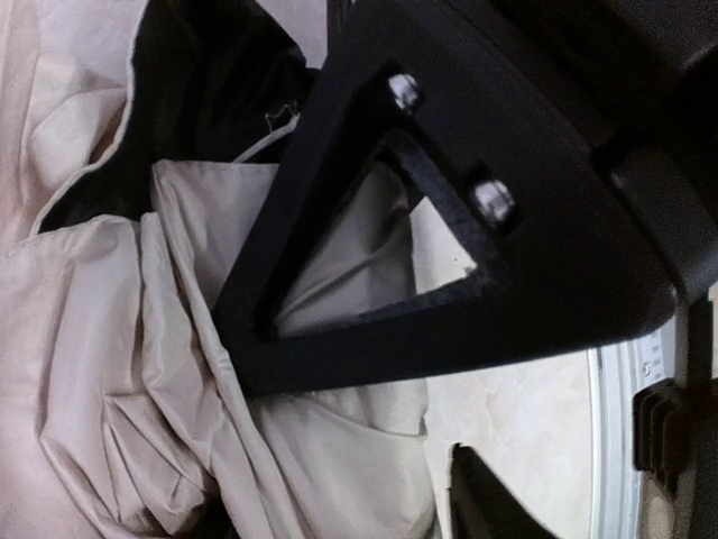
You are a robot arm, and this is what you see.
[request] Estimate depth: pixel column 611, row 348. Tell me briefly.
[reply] Roughly 8.3 in.
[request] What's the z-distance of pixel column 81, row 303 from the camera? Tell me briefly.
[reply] I'd say 2.7 in.
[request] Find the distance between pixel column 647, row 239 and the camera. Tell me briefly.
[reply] I'd estimate 1.4 in.
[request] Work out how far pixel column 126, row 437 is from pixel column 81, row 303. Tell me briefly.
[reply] I'd say 1.1 in.
